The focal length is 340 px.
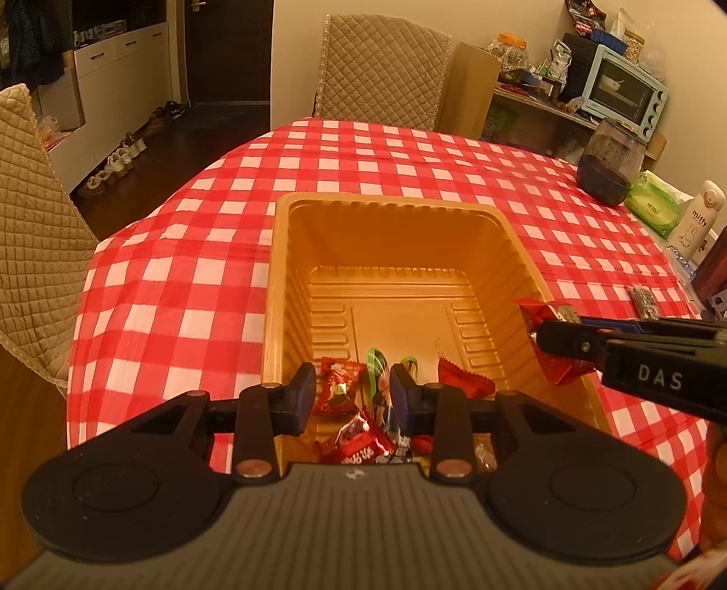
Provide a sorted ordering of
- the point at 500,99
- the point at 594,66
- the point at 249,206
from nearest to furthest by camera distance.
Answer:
the point at 249,206, the point at 594,66, the point at 500,99

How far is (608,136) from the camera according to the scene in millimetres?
474

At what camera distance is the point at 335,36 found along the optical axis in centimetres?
86.7

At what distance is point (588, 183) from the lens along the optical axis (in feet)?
1.797

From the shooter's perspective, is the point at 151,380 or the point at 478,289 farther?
the point at 478,289

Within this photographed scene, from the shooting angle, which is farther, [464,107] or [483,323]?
[464,107]

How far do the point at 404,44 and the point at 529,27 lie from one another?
2.035ft

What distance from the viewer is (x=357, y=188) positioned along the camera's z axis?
1.386 feet

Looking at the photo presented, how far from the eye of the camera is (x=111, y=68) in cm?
137.3

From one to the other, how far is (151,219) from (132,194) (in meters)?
1.734

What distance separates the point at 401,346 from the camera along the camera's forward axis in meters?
0.276

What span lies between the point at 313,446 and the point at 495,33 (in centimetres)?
151.5

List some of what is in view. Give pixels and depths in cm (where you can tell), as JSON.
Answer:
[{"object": "white bottle", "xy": [695, 223]}, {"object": "small red candy", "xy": [338, 387], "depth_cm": 22.5}, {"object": "green-striped wrapper", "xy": [375, 364], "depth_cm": 23.8}, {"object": "gold tray", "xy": [290, 214], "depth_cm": 27.2}, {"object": "plain red pack", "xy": [464, 380]}, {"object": "green tissue pack", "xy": [654, 207]}]

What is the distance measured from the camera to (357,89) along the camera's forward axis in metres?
1.013

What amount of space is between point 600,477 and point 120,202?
84.15 inches

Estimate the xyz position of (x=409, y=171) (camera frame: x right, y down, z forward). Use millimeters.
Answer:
(67, -179, 469)

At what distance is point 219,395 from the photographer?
8.82 inches

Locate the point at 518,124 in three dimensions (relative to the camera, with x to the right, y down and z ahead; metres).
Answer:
(0.714, -0.771, 1.298)
